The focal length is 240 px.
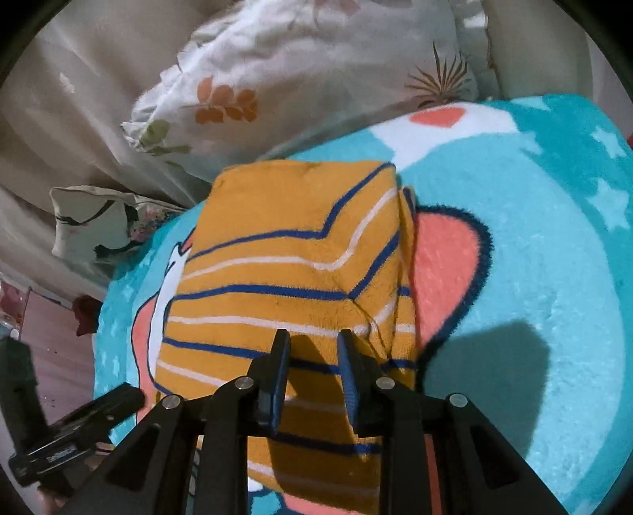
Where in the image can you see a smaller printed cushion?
(99,221)

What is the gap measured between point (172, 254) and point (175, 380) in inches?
10.42

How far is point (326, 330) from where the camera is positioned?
118 millimetres

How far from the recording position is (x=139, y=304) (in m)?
0.37

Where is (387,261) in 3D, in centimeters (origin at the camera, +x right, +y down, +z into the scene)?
(3.9, -0.5, 12.3)

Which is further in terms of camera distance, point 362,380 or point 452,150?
point 452,150

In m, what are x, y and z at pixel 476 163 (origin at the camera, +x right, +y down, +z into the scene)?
(0.129, -0.085, 0.147)

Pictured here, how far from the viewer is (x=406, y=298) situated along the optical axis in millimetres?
120

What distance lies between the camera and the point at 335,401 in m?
0.10

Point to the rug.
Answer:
[533,245]

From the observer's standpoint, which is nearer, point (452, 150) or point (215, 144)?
point (452, 150)

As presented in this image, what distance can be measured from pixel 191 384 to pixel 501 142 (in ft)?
1.00

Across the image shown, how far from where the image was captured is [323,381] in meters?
0.10

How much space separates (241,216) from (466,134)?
21.3 centimetres

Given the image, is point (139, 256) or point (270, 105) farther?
point (139, 256)

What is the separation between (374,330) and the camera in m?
0.11

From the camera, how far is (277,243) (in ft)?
0.51

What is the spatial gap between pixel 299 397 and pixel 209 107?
0.908ft

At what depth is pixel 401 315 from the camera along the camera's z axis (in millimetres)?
116
